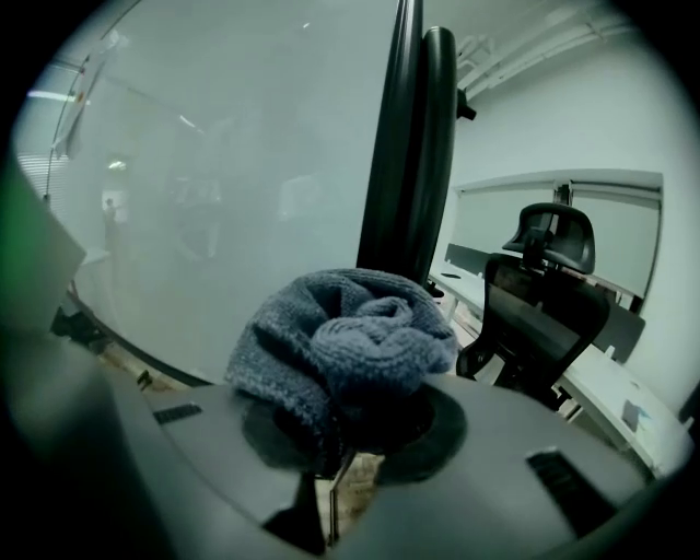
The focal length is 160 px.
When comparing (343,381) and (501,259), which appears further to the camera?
(501,259)

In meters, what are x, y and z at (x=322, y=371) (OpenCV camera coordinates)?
(-0.014, 0.037, 0.061)

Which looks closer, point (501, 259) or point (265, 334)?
point (265, 334)

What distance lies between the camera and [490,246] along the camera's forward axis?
1.458 m

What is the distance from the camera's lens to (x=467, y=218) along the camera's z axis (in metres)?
1.789

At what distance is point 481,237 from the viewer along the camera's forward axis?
1.576 m

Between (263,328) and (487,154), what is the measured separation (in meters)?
2.378

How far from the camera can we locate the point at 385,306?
0.244ft

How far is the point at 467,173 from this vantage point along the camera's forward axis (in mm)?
1591

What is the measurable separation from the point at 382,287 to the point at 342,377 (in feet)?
0.146

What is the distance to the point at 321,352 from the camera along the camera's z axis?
62mm

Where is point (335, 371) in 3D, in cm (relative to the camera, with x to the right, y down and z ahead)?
(-0.8, 3.5, 5.7)

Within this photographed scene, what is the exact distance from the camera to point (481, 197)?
1557 millimetres

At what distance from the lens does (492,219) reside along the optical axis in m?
1.429

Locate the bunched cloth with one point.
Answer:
(345, 343)
